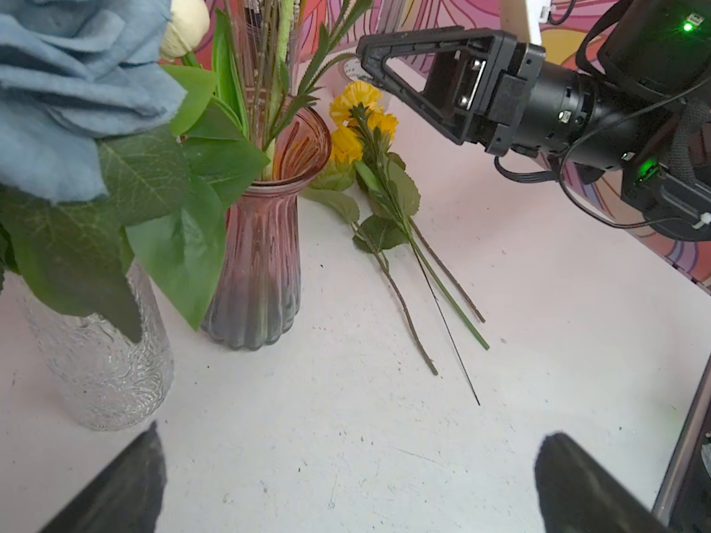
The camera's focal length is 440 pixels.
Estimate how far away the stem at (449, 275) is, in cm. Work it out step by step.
Physical span: about 14.4 cm
Edge pixels: (410, 221), (483, 321)
Span in pixels = sqrt((483 - 410)^2 + (321 - 221)^2) = 124 px
Distance from the camera = focal length * physical span / span in pixels = 440 * 14.4 / 124 = 51.1 cm
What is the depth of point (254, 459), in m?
0.36
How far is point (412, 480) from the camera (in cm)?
37.6
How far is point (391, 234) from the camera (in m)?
0.53
